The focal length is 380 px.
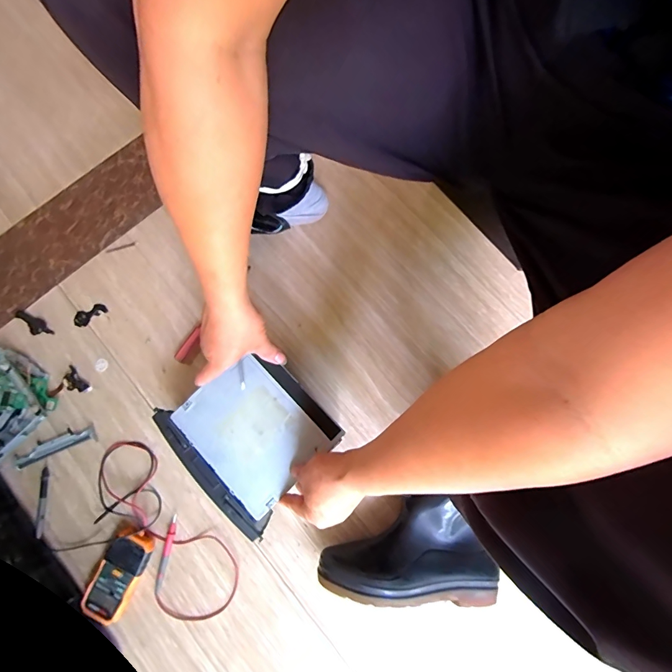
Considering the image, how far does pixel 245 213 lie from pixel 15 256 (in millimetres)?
600

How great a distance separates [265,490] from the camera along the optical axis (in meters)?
0.480

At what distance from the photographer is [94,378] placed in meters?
0.626

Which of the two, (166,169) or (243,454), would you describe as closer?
(166,169)

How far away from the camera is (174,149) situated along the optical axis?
10.07 inches

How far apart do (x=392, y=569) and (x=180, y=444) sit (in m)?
0.321

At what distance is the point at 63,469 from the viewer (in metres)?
0.600

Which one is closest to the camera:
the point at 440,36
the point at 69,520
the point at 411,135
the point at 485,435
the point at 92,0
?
the point at 485,435

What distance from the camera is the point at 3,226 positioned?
2.315 feet

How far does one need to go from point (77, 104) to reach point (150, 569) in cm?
85.7

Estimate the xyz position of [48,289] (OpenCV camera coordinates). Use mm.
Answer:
(-503, -81, 661)

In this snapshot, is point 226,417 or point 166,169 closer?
point 166,169

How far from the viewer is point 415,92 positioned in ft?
1.115

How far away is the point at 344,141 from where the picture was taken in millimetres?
357

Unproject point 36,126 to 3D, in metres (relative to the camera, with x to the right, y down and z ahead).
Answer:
(-0.577, -0.404, 0.727)

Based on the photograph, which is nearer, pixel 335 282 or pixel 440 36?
pixel 440 36

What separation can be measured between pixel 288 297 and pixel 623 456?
54.1cm

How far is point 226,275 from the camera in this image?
364mm

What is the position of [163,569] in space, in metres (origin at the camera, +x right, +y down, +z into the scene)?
(-0.260, 0.353, 0.570)

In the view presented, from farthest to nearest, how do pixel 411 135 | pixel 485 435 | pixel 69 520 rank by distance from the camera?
pixel 69 520, pixel 411 135, pixel 485 435

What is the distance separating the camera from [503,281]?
65.4 cm

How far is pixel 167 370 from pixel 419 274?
0.460 metres

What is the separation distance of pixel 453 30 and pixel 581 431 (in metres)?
0.329
